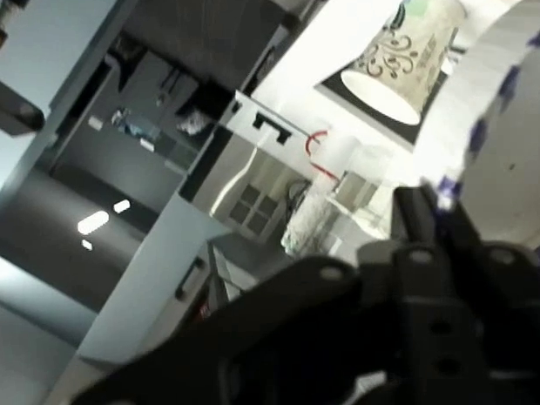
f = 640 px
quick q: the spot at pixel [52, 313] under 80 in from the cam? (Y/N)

N.

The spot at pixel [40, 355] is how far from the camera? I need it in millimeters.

About 3526 mm.

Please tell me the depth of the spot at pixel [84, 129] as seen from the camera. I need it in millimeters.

About 5320 mm.

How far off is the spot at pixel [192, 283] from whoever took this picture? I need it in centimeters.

About 315.7 cm.

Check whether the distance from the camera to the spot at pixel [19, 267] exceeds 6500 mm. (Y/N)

N.

